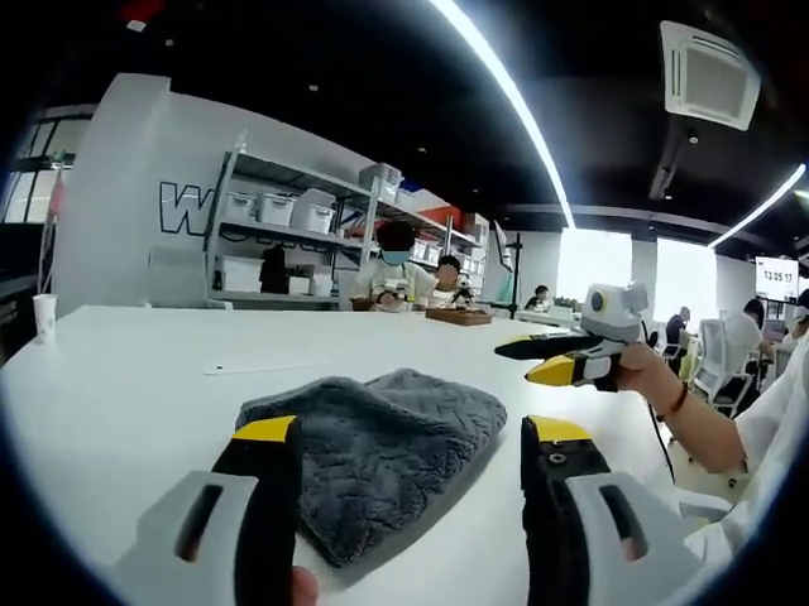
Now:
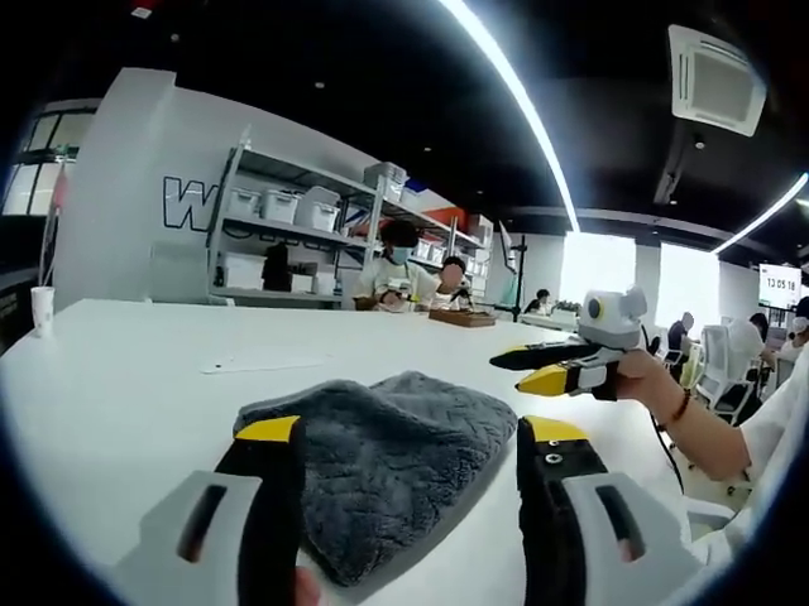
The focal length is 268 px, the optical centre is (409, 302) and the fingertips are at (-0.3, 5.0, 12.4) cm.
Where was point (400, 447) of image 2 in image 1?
[391, 438]
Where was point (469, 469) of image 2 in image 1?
[457, 458]
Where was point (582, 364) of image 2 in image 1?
[587, 355]
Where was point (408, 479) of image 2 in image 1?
[398, 467]
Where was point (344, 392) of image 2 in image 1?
[338, 387]
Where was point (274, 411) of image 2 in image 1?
[272, 407]
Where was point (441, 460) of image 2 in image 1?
[430, 449]
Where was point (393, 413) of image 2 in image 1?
[385, 407]
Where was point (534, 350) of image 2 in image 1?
[538, 341]
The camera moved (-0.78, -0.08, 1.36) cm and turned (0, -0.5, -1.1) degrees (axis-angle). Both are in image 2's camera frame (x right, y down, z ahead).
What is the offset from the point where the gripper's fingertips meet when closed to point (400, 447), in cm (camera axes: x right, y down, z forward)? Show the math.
In image 1: (391, 438)
Lens distortion: small
With the camera's turn undone = (391, 438) rotated by (0, 0.5, 1.1) degrees = (391, 438)
Parallax in x = 391 - 400 = -9 px, too small to triangulate
Depth by eye ≈ 17.6 cm
Right of the camera ≈ -0.7 cm
Down from the camera ≈ 10.7 cm
Offset = (right, down, depth) - fingertips = (-0.7, 10.7, 17.6) - (-0.3, 5.0, 12.4) = (-0.4, 5.7, 5.2) cm
Between the fingers? no
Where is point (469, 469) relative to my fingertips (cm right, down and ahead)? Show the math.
In image 1: (457, 458)
Lens distortion: too large to triangulate
Depth by eye ≈ 16.0 cm
Right of the camera ≈ 4.3 cm
Down from the camera ≈ 11.8 cm
Offset = (right, down, depth) - fingertips = (4.3, 11.8, 16.0) - (-0.3, 5.0, 12.4) = (4.6, 6.8, 3.6) cm
Between the fingers? no
